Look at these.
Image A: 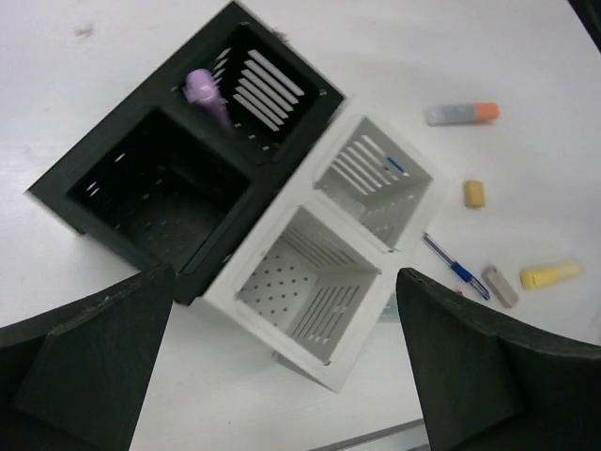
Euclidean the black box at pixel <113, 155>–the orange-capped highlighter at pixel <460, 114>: 43.2 cm
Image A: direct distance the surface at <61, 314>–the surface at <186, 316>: 24.4 cm
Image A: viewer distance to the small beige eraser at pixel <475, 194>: 46.2 cm
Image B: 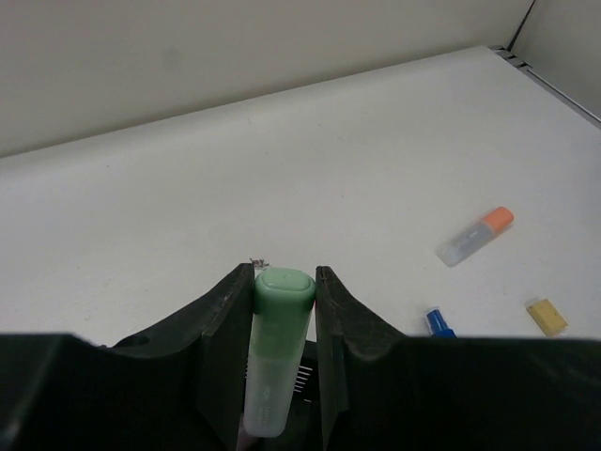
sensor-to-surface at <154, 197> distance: 42.8 cm
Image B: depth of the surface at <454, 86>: 63.0 cm
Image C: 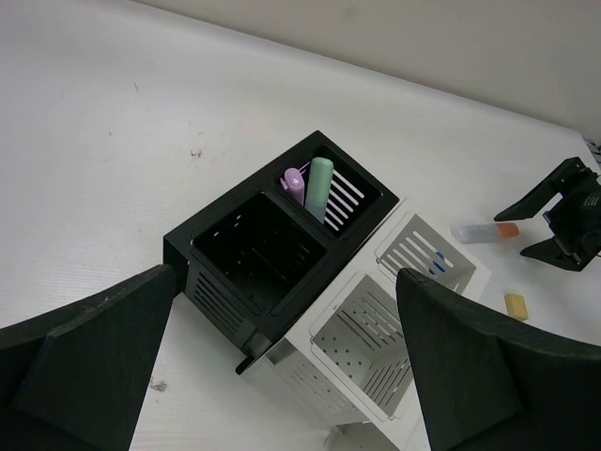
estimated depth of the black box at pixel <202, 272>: 25.9 cm
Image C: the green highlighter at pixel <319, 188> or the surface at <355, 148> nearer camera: the green highlighter at pixel <319, 188>
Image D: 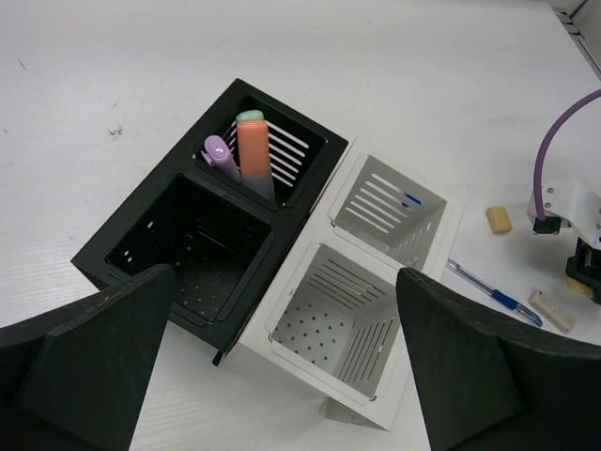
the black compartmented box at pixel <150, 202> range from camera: 23.7 cm
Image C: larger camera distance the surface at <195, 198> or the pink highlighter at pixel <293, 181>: the surface at <195, 198>
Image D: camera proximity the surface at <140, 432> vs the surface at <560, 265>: the surface at <140, 432>
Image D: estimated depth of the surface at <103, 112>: 40.2 cm
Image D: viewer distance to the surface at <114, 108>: 40.6 cm
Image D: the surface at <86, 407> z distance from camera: 9.0 cm
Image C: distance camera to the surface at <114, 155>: 42.4 cm
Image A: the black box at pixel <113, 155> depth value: 21.7 cm
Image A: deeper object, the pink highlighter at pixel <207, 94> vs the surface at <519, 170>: the surface at <519, 170>
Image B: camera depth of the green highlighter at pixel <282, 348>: 14.3 cm
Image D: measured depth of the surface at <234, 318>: 21.8 cm
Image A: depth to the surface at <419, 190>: 29.5 cm
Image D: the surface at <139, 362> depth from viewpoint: 11.9 cm
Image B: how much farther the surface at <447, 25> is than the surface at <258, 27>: 17.5 cm
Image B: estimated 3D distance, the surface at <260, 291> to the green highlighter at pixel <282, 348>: 2.8 cm
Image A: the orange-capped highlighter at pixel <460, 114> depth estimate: 48.0 cm
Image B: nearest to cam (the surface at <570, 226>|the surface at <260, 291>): the surface at <260, 291>
